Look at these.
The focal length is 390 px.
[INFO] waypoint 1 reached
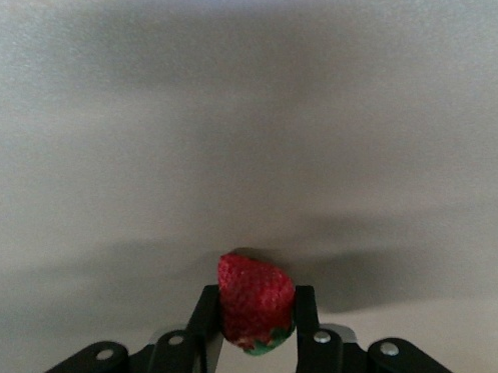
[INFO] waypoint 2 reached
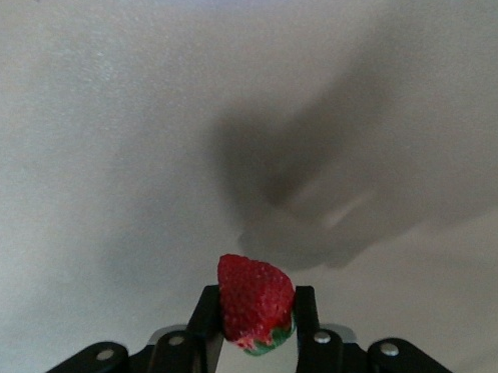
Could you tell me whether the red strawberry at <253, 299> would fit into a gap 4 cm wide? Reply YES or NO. YES.
